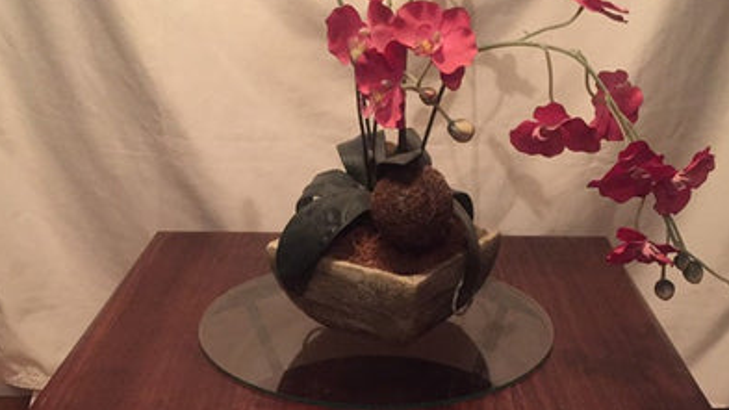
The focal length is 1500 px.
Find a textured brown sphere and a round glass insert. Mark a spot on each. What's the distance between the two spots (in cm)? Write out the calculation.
Textured brown sphere: pixel (412, 208), depth ≈ 157.0 cm
Round glass insert: pixel (373, 364), depth ≈ 166.4 cm
Gap in the image plane ≈ 17.1 cm
Depth gap = 166.4 - 157.0 = 9.4 cm
Straight-line distance = √(gap in the image plane² + depth gap²) = √(17.1² + 9.4²) = 19.5 cm
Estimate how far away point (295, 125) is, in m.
2.15
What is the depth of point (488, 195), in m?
2.20
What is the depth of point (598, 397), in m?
1.61
